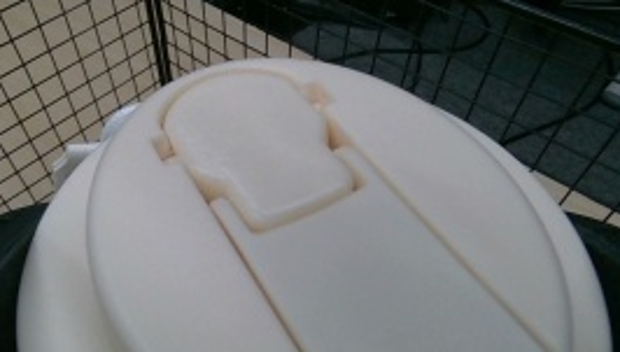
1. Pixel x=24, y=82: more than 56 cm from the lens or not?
no
